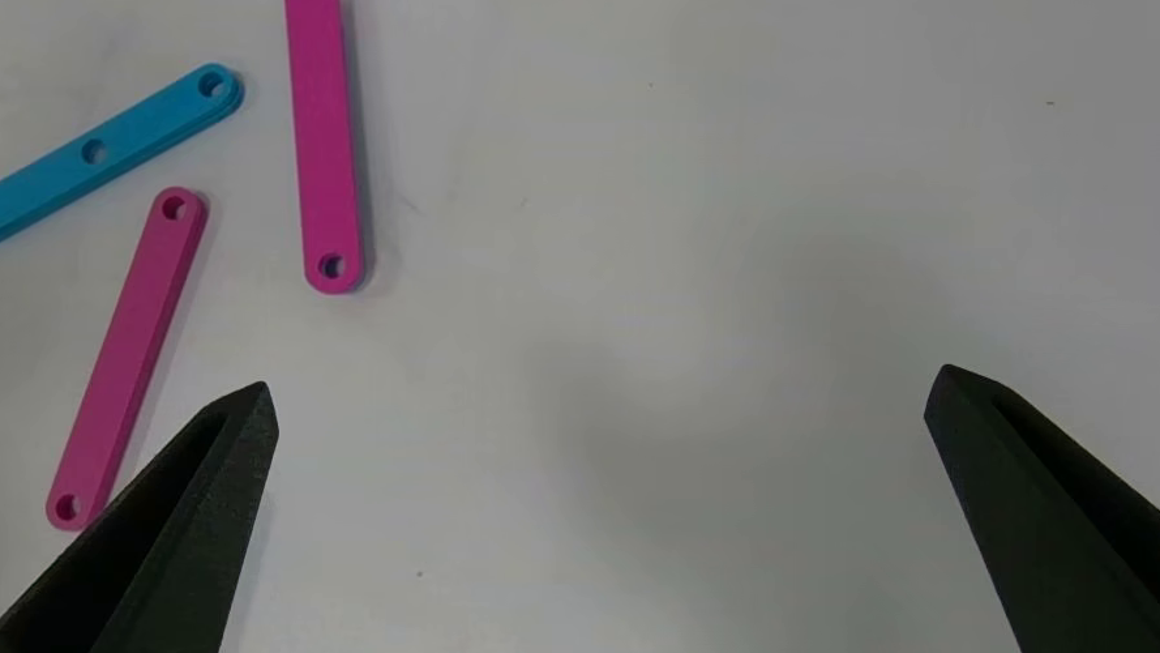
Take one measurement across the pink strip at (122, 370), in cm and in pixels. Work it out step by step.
Physical size: about 12.8 cm
Edges: (66, 529), (186, 191)
Size in the image = sqrt((186 - 66)^2 + (529 - 191)^2) = 359 px
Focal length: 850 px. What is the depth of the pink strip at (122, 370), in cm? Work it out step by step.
Depth = focal length * physical size / size in the image = 850 * 12.8 / 359 = 30.3 cm
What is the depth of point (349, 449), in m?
0.29
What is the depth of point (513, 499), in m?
0.28
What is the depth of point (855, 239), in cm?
28.5
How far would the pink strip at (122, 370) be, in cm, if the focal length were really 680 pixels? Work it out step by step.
Depth = focal length * physical size / size in the image = 680 * 12.8 / 359 = 24.2 cm
